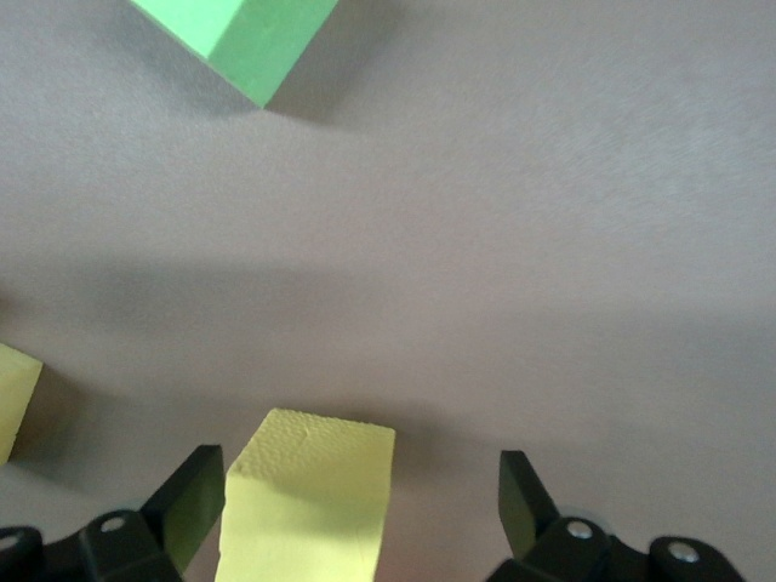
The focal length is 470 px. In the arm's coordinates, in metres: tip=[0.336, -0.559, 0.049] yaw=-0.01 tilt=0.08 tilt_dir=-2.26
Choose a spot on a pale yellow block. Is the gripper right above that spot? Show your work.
Pale yellow block: pixel (308, 484)
Where the gripper would land: (375, 411)
Gap right in the picture ≈ -0.019 m
Gap up in the picture ≈ -0.002 m
Picture right, in the arm's axes = (cos(yaw), sin(yaw)) = (cos(-0.01), sin(-0.01)) = (1.000, -0.010)
Picture up, in the arm's axes = (-sin(yaw), cos(yaw)) = (0.010, 1.000)
Move = gap right × picture right + gap up × picture up = -0.019 × (1.000, -0.010) + (-0.002) × (0.010, 1.000) = (-0.019, -0.002) m
Target = tip + move = (0.336, -0.559) + (-0.019, -0.002) = (0.317, -0.561) m
Length of the move = √((-0.019)² + (-0.002)²) = 0.019 m
Lined up (within 0.02 m)? 0.019 < 0.02, so yes
